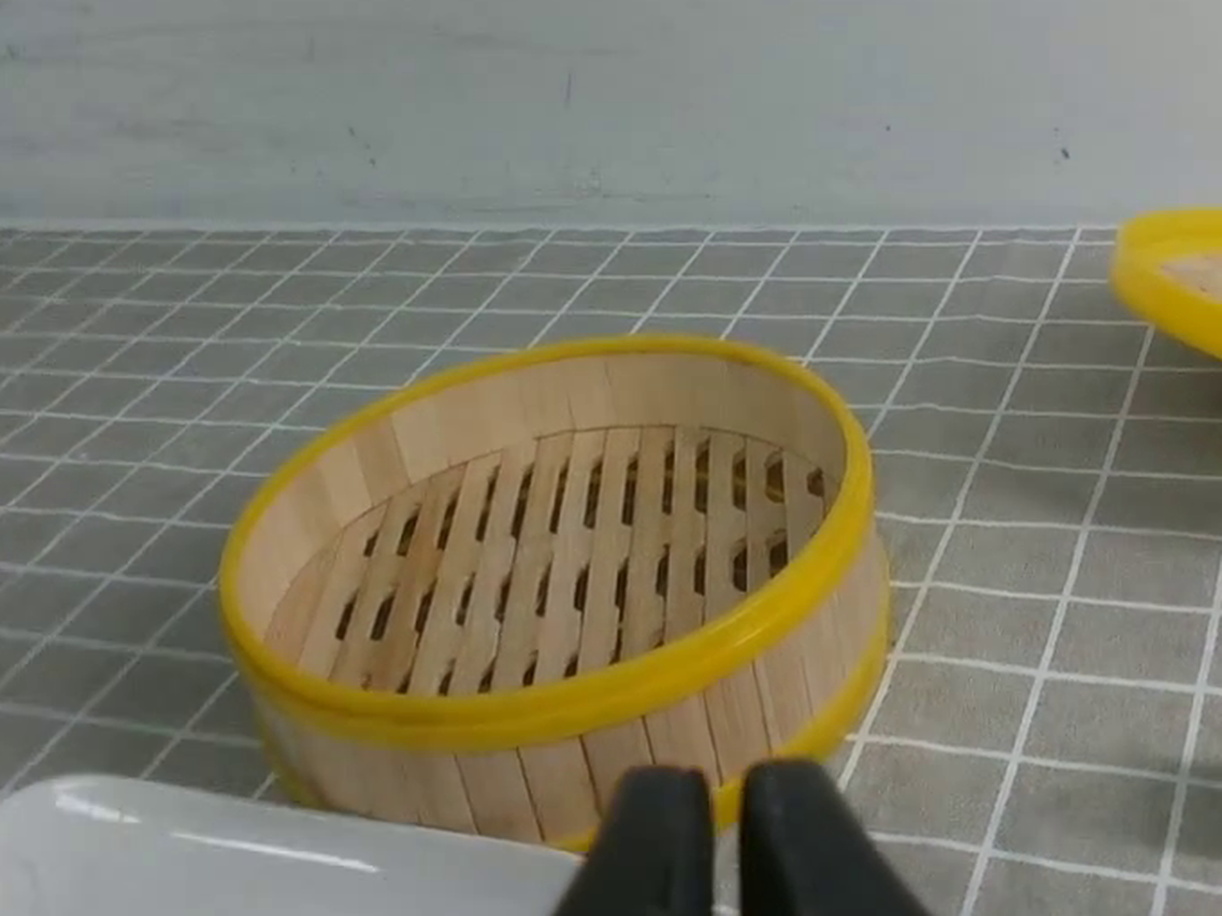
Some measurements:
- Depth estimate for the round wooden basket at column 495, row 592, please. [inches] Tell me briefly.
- Approximately 22.6 in.
